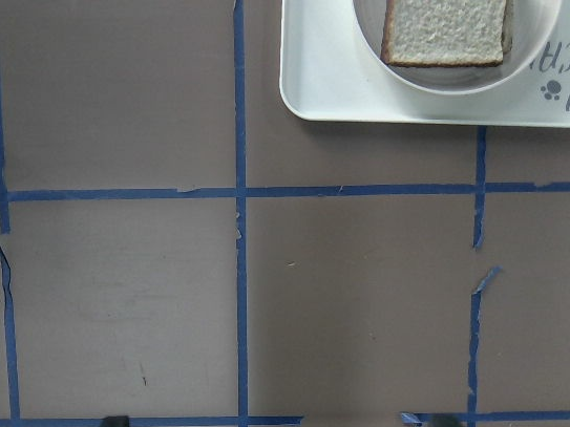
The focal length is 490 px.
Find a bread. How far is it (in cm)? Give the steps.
Position in the image: (426, 31)
Edges: (384, 33), (510, 33)
Span in the image = 510 - 384 = 126 px
Real span ≈ 11.7 cm
Depth = focal length · real span / span in the image = 490 · 11.7 / 126 = 45.5 cm
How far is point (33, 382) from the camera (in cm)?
51.3
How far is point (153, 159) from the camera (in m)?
0.489
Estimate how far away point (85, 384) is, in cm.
51.3
